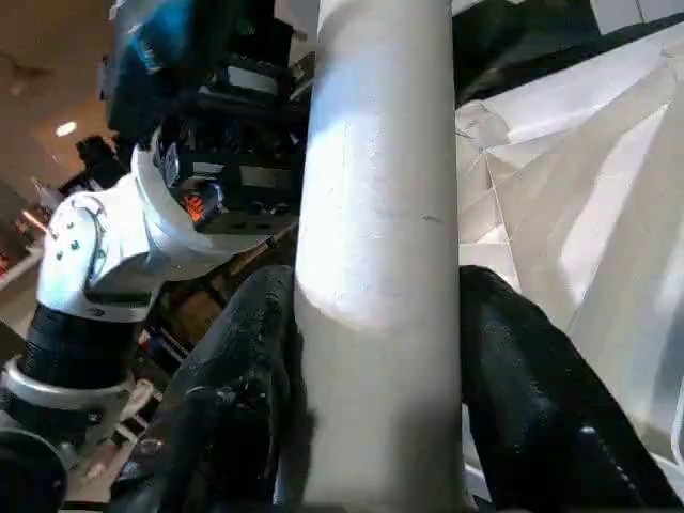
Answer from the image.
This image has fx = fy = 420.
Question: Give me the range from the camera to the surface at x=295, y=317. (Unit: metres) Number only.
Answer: 0.089

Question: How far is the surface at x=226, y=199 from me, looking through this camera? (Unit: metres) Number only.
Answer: 0.164

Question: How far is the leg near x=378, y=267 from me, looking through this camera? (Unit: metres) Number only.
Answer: 0.084

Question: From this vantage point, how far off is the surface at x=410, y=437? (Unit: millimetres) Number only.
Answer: 76

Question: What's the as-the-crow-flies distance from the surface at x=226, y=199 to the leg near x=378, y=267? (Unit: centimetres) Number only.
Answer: 9.9

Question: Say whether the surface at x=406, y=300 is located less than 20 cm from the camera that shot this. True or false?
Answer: true

